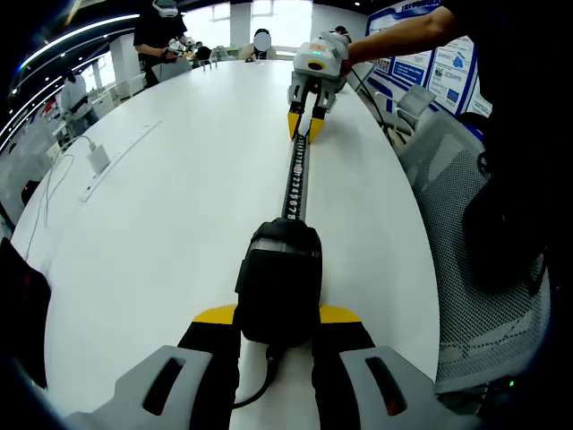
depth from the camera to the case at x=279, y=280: 3.6 in.
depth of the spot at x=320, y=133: 14.2 in.
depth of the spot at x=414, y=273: 7.4 in.
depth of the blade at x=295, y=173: 10.1 in.
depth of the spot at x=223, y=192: 9.5 in.
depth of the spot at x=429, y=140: 10.6 in.
